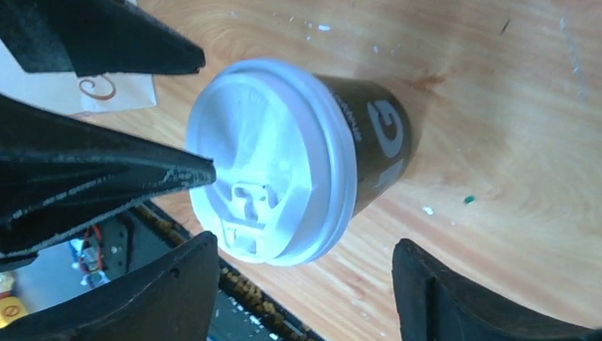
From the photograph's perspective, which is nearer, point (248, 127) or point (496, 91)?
point (248, 127)

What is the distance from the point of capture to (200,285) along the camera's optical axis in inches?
4.98

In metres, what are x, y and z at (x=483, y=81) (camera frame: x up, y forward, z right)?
(0.044, 0.209, 0.091)

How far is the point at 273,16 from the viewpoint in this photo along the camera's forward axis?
0.936 ft

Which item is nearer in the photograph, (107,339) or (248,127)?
(107,339)

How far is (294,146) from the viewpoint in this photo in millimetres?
159

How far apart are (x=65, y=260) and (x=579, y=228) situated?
0.638 metres

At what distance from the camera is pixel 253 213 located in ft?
0.588

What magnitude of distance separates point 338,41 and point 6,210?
18.9cm

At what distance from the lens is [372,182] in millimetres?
195

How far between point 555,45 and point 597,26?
0.054ft

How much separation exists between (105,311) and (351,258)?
0.720 ft

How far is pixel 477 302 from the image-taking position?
82 mm

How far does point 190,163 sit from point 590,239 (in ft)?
0.602

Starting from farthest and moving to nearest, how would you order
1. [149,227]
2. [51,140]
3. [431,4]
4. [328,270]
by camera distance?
[149,227] > [328,270] > [431,4] > [51,140]

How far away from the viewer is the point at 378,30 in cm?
24.0

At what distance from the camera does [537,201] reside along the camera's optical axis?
8.02 inches

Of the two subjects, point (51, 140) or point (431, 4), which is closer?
point (51, 140)

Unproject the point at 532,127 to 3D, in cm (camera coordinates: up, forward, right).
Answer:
(2.0, 19.9, 11.1)

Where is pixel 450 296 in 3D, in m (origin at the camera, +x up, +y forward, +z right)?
(-0.026, 0.085, 0.031)

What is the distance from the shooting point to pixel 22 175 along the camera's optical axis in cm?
14.2

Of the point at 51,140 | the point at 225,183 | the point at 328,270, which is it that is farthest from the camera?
the point at 328,270

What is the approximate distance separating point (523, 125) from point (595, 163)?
3.6 centimetres
